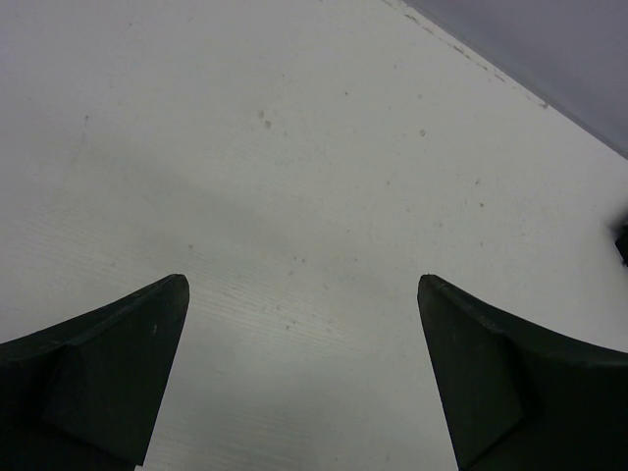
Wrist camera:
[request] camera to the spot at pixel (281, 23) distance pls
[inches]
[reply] It's about 15.0 in away.
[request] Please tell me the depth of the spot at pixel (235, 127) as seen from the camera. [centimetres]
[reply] Roughly 33.8 cm.
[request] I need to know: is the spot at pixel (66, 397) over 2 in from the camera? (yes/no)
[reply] Yes
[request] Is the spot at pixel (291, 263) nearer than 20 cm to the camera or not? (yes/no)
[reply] No
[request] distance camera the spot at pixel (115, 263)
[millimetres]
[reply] About 275 mm.
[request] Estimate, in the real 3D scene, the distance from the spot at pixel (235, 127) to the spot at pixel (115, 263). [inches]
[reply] roughly 6.0 in
